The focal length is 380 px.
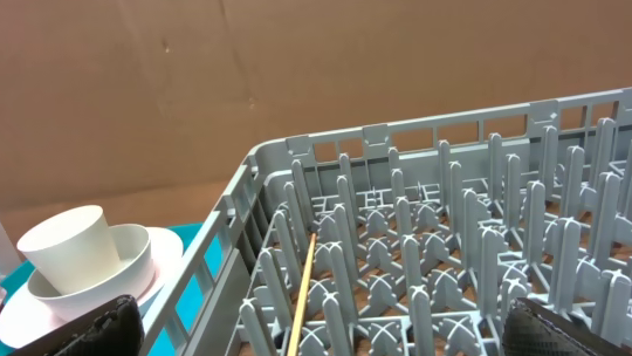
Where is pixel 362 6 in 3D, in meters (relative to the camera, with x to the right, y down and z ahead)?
(0.064, -0.237, 0.523)

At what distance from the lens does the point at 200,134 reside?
630mm

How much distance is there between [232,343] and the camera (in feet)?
1.004

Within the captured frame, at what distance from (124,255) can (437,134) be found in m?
0.386

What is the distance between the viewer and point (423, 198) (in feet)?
1.491

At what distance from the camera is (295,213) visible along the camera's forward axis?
441mm

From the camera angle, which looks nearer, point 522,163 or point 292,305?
point 292,305

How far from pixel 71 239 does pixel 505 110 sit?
0.464 m

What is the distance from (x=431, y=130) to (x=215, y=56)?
0.333 metres

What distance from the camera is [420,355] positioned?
24.2 centimetres

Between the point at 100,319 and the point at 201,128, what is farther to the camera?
the point at 201,128

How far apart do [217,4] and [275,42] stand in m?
0.096

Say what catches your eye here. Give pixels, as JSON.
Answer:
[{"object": "grey bowl", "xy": [119, 266]}]

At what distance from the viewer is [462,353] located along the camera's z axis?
0.273m

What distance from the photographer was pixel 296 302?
34.9cm

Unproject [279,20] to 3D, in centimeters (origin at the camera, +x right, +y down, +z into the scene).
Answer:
(-5.2, -22.4, 54.1)

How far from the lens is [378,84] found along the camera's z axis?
0.570 m
